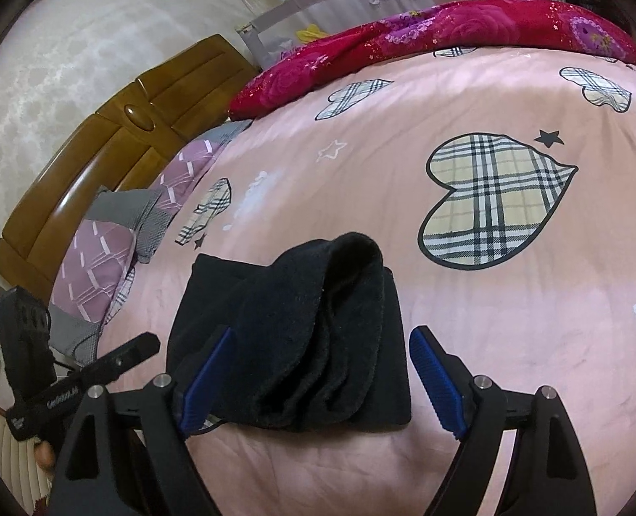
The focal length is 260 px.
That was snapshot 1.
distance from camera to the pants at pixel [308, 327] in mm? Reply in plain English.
Close to 132 millimetres.
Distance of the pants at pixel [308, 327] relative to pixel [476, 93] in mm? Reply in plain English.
Best guess: 442 millimetres.
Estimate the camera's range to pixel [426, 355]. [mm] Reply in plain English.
Close to 93 millimetres.
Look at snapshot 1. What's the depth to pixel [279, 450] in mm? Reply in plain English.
Maybe 165 millimetres.
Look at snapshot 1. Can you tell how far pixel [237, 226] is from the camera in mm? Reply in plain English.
Pixel [237, 226] sits about 423 millimetres away.
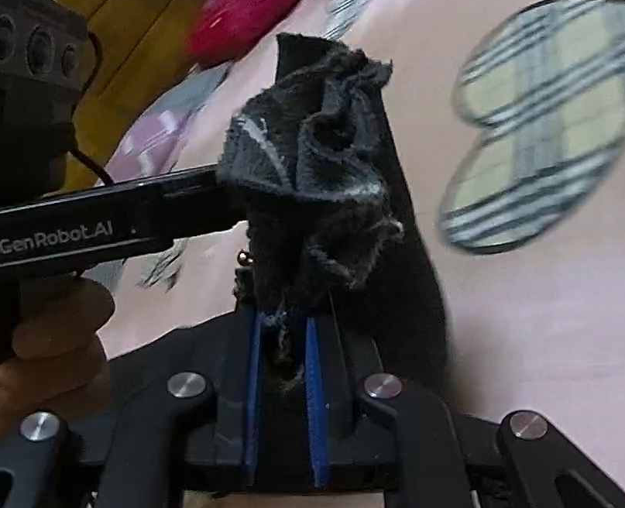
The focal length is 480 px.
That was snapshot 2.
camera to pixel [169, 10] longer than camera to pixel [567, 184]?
yes
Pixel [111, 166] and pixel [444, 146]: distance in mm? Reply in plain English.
About 876 millimetres.
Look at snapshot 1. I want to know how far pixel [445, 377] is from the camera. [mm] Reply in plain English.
It's roughly 76 millimetres from the lens.
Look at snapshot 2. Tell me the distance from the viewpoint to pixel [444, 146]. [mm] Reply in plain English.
Maybe 313 millimetres.
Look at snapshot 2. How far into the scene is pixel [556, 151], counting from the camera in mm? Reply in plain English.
Pixel [556, 151] sits about 227 millimetres away.
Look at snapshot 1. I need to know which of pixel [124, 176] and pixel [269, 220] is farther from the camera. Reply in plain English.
It would be pixel [124, 176].
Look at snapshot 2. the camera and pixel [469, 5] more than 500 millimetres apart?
no
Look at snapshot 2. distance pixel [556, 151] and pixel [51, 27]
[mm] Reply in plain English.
Estimated: 247 millimetres.
